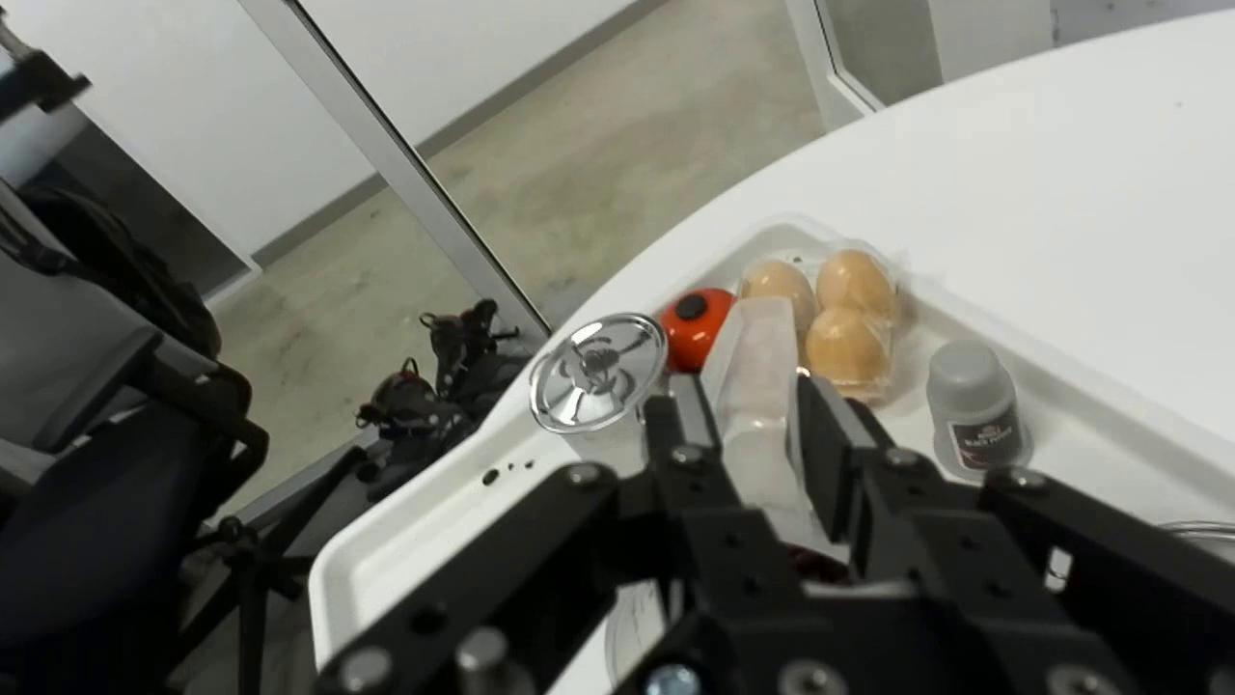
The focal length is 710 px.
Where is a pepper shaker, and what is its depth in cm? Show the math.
Location: (974, 404)
Edges: (931, 414), (1015, 395)
Size in the image = √((1015 - 931)² + (414 - 395)²) = 86 px
Physical size ≈ 3.9 cm
Depth = focal length × physical size / size in the image = 710 × 3.9 / 86 = 32.2 cm
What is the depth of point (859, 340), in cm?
38.0
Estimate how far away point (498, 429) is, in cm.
52.9
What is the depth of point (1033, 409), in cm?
36.1
